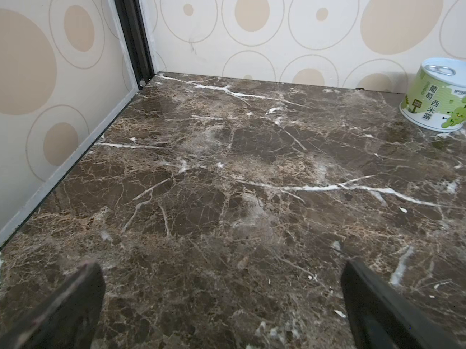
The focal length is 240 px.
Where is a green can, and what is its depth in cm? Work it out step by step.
Location: (450, 86)
Edges: (428, 129), (463, 61)
Apparent span = √((463 − 428)² + (129 − 61)²) = 76 px
Actual span ≈ 9.4 cm
Depth = focal length × actual span / apparent span = 240 × 9.4 / 76 = 29.7 cm
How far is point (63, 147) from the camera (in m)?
0.346
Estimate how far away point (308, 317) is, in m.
0.174
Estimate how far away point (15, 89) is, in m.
0.276
